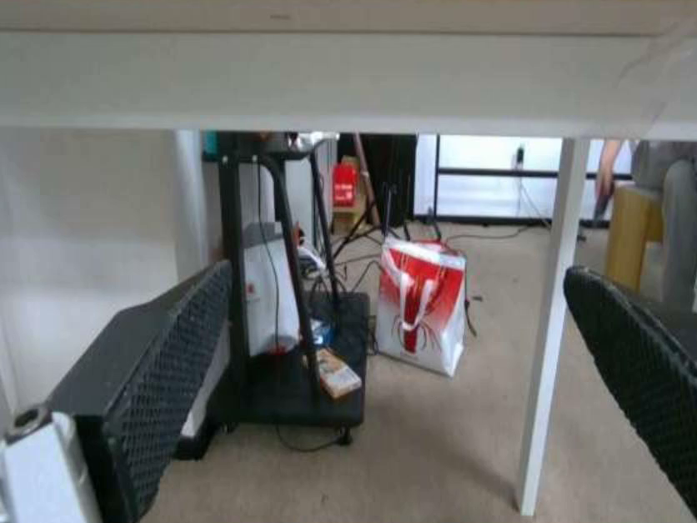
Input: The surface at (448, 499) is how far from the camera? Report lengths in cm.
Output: 95 cm
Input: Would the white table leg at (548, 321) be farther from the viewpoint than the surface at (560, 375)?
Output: No
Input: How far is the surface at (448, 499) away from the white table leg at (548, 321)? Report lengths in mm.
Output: 402 mm
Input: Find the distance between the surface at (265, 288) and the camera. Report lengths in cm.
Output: 118 cm
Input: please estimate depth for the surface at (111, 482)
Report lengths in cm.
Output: 7 cm
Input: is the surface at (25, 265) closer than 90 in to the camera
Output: Yes
